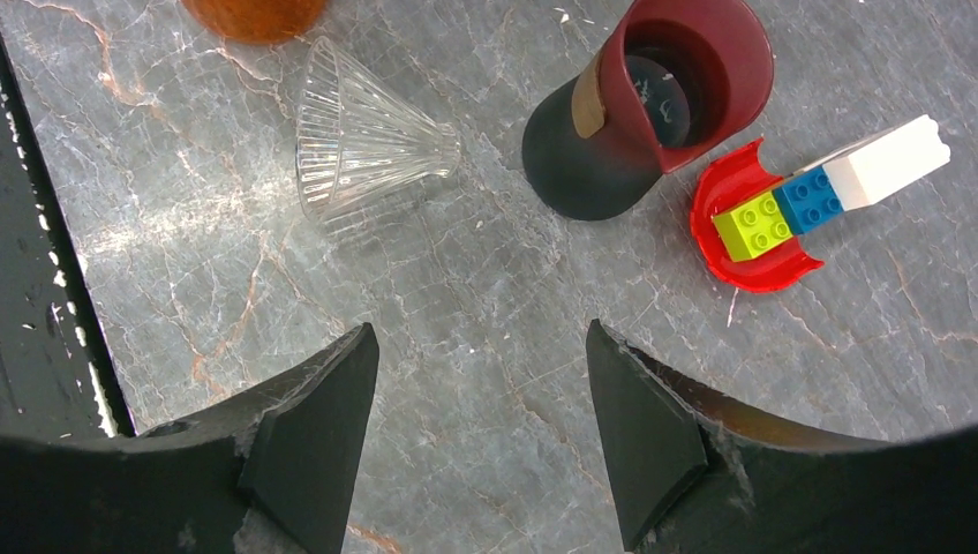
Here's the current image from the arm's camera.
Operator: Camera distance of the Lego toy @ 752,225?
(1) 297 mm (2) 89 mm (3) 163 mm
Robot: (1)
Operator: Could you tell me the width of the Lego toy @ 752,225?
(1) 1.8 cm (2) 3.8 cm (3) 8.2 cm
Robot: (2)
